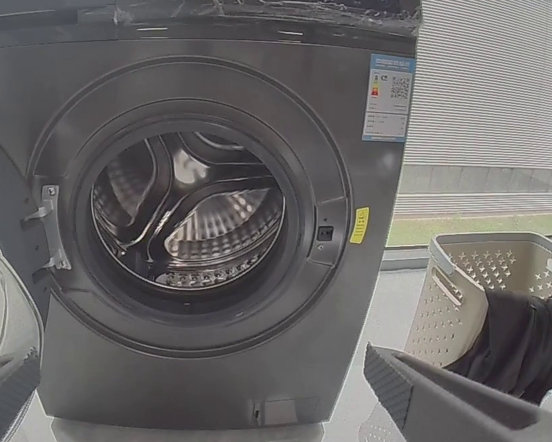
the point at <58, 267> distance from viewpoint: 439 mm.
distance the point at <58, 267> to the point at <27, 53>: 300 mm.
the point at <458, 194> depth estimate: 1359 mm.
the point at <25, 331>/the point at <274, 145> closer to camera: The point at <25, 331>.
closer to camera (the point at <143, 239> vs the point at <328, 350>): The point at <143, 239>.
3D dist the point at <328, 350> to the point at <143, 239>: 364 mm.
